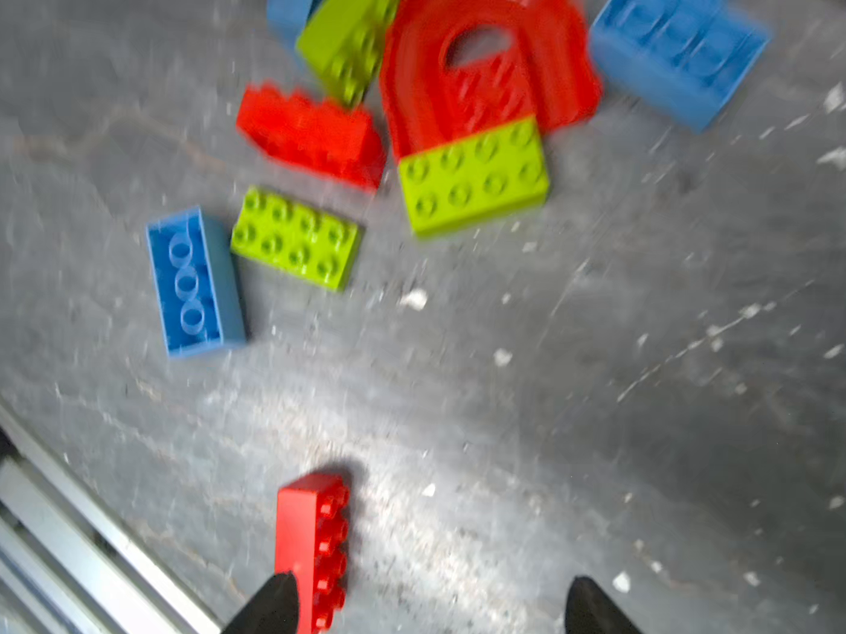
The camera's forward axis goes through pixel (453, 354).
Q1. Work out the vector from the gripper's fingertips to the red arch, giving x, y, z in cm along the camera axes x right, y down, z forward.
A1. 5.2, -19.5, 9.2

